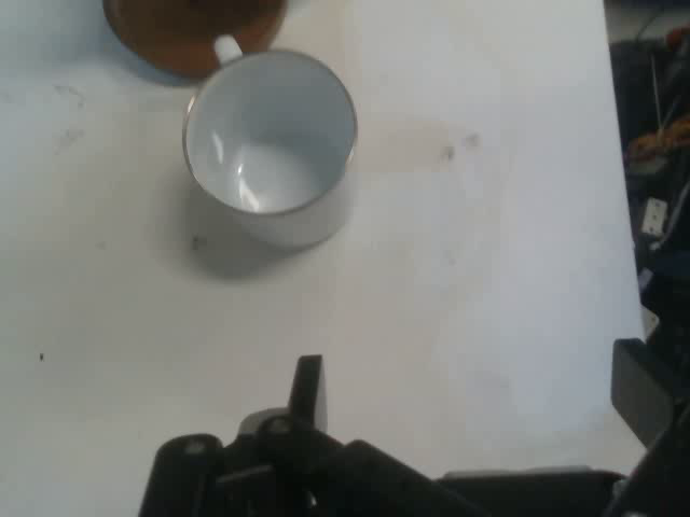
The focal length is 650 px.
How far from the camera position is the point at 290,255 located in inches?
18.89

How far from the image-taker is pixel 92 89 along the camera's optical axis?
1.726 feet

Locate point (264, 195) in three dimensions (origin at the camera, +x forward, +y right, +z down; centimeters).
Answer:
(48.6, -6.1, -4.6)

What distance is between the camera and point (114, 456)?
45.3 centimetres

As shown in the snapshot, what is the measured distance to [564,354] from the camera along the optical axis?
0.451 meters

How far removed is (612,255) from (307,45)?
286 mm

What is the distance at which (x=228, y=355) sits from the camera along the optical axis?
46.5 centimetres

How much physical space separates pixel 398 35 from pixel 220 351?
0.936 ft

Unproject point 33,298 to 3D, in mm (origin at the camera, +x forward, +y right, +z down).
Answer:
(486, -230, 31)

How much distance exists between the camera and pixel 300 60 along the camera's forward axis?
402 millimetres

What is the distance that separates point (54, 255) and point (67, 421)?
12.3 cm

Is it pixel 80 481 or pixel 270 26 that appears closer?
pixel 80 481

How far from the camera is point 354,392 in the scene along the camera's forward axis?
17.84 inches

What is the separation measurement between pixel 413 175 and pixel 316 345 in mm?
147

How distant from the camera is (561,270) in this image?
1.527 ft

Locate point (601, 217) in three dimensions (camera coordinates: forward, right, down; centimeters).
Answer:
(47.4, 18.4, -2.9)

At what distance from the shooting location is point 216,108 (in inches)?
16.54

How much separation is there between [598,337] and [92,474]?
36.0cm

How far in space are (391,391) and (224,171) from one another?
0.196 m

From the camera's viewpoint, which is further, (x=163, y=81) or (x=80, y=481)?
(x=163, y=81)

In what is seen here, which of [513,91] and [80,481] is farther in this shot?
[513,91]
